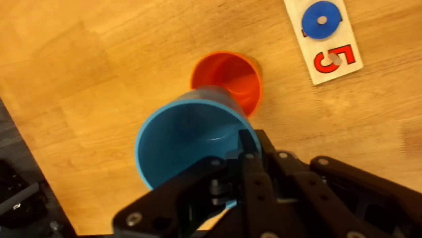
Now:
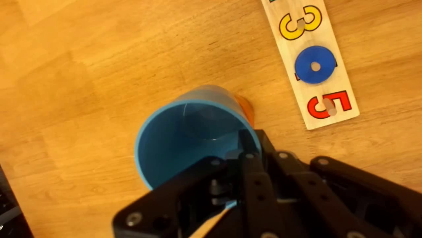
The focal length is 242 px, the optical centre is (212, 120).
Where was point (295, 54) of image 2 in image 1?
[302, 10]
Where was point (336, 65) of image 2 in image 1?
[341, 20]
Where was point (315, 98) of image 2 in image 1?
[321, 53]
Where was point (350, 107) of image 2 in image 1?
[354, 61]
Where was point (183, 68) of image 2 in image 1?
[194, 32]
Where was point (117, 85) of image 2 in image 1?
[130, 53]
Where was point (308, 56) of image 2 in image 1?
[314, 12]
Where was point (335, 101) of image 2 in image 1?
[340, 55]
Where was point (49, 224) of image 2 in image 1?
[73, 189]
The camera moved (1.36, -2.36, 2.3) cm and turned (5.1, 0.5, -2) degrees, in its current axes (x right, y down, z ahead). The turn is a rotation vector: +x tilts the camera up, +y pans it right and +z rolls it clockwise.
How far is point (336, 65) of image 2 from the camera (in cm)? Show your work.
Match in image 1: (341, 20)
Lens distortion: small
With the camera's turn undone = (341, 20) rotated by (-5.1, -0.5, 2) degrees = (337, 49)
Shift in y = 49 - 65 = -16 px
Pixels from centre = 49 - 120 = -71 px
Depth = (focal length * move down - pixels from centre * move ahead) / shift = (242 * (-2.36) - (-71) * 2.3) / (-16) = (-571.12 - (-163.3)) / (-16) = -407.82 / (-16) = 25.5 cm
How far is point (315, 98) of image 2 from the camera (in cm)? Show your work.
Match in image 1: (321, 53)
Lens distortion: small
With the camera's turn undone = (321, 53) rotated by (-5.1, -0.5, 2) degrees = (318, 80)
Shift in y = 80 - 98 = -18 px
Pixels from centre = 80 - 120 = -40 px
Depth = (focal length * move down - pixels from centre * move ahead) / shift = (242 * (-2.36) - (-40) * 2.3) / (-18) = (-571.12 - (-92)) / (-18) = -479.12 / (-18) = 26.6 cm
